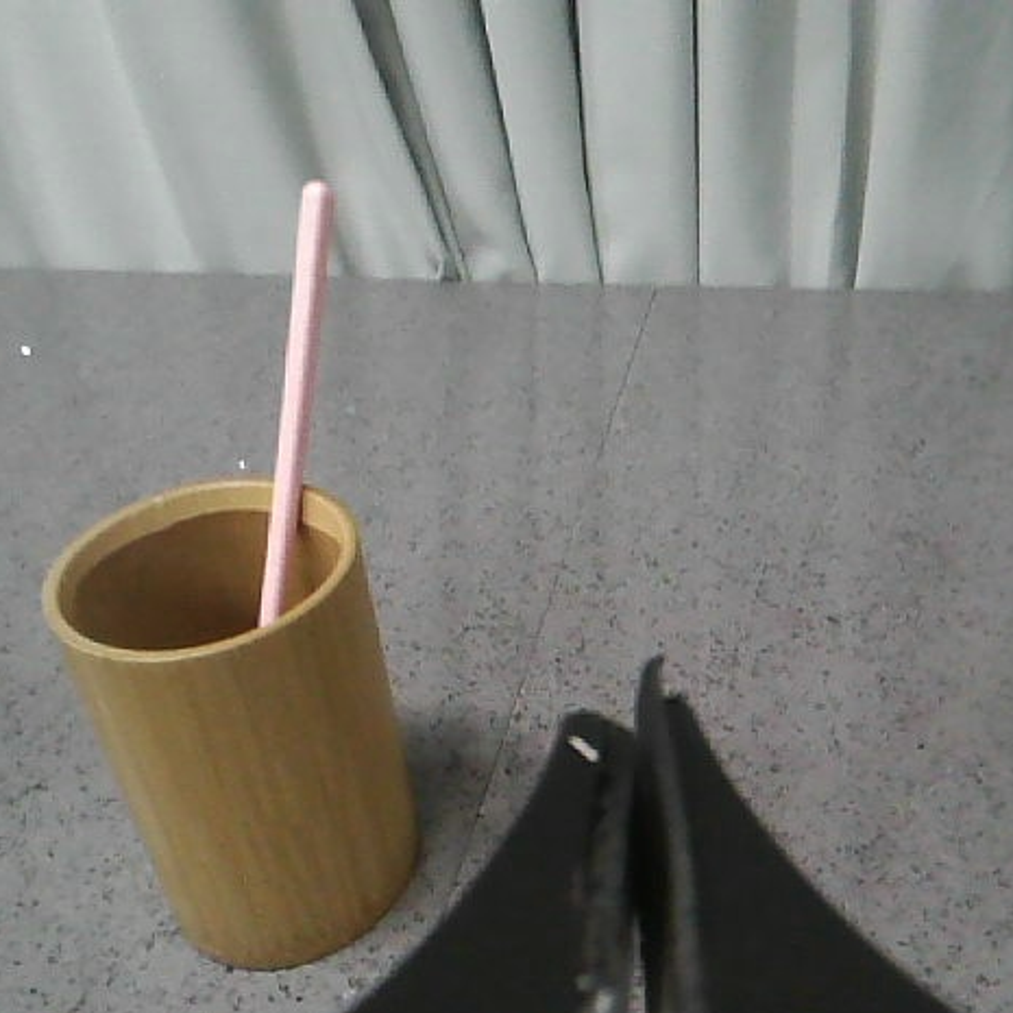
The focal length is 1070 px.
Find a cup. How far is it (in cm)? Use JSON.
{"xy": [251, 739], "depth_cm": 27.9}
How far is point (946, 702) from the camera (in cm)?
41.4
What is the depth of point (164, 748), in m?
0.276
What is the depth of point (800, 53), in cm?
68.3
